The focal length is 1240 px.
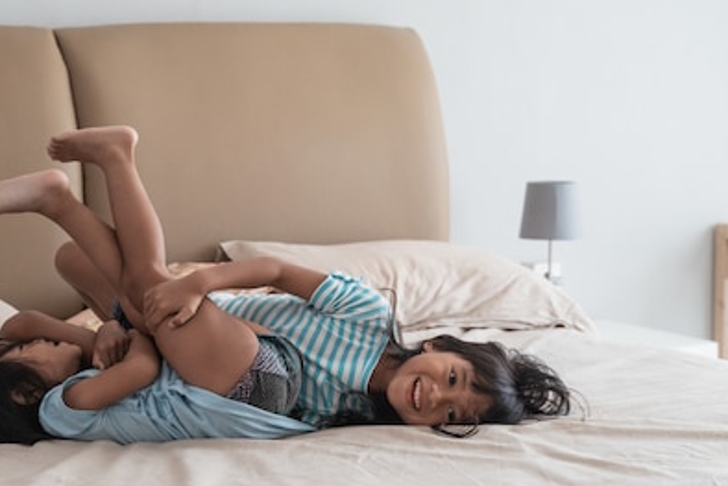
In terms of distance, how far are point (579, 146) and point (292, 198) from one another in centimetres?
109

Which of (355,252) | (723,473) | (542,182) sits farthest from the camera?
(542,182)

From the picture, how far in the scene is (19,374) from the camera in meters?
1.91

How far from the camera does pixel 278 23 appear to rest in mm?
3214

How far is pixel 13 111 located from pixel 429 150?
1.11m

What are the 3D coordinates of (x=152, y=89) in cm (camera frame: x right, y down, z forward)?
(-51, -37, 294)

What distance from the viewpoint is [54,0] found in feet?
9.80

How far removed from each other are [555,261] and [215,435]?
203 centimetres

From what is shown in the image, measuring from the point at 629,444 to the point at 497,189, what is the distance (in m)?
1.88

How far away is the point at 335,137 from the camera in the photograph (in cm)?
316

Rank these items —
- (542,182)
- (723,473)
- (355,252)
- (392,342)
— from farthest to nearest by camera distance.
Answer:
(542,182) → (355,252) → (392,342) → (723,473)

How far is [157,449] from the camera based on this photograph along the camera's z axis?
1.82 m

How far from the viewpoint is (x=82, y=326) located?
2.37m

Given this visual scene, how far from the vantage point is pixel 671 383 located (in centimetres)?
224

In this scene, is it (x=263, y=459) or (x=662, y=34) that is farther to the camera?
(x=662, y=34)

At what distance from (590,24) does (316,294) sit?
2.02 m

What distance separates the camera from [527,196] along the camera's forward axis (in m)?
3.40

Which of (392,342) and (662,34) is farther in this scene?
(662,34)

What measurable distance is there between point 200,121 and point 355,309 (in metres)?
1.09

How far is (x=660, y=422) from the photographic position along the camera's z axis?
193cm

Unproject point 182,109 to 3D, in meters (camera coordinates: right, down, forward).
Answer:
(-0.44, -0.32, 2.97)

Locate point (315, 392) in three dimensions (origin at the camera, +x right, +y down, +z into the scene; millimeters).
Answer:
(-80, 244, 2014)

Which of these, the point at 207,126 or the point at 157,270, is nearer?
the point at 157,270
